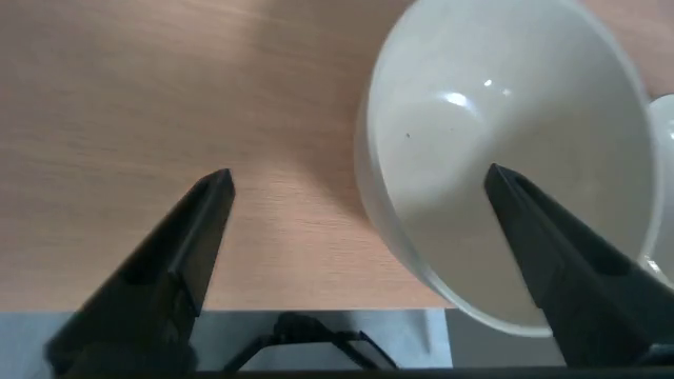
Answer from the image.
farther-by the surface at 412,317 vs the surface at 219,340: 188 mm.
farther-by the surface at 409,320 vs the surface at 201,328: 185 mm.
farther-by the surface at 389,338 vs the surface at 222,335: 149 mm.
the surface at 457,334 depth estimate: 878 mm.
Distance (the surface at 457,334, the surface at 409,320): 171 mm.
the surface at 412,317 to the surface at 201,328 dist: 588 mm.
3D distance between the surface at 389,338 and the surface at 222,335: 464 mm.
